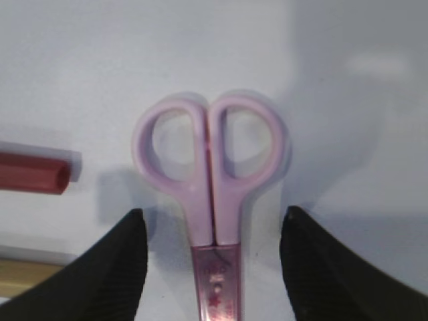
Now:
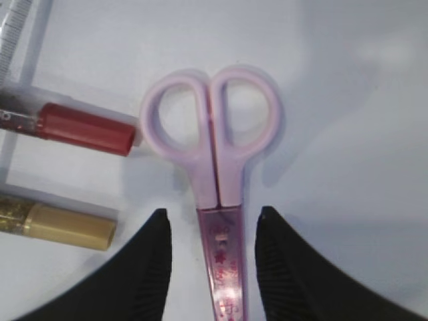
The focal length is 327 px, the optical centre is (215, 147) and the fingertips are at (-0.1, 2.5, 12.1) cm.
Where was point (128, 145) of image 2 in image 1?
[58, 182]
